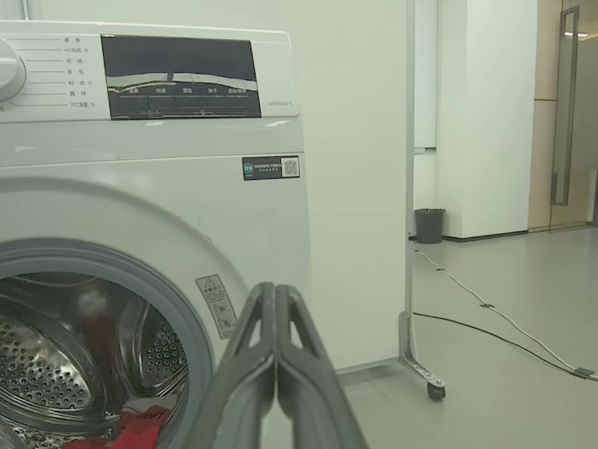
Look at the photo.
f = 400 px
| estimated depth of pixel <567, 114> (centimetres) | 300.2 |
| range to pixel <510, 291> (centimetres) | 190.6 |
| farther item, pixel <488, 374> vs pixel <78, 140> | pixel <488, 374> |
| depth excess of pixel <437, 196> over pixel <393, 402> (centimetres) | 207.9 |
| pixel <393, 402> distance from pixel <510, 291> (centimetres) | 116.6 |
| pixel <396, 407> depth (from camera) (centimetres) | 101.0 |
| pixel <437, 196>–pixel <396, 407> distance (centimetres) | 235.1 |
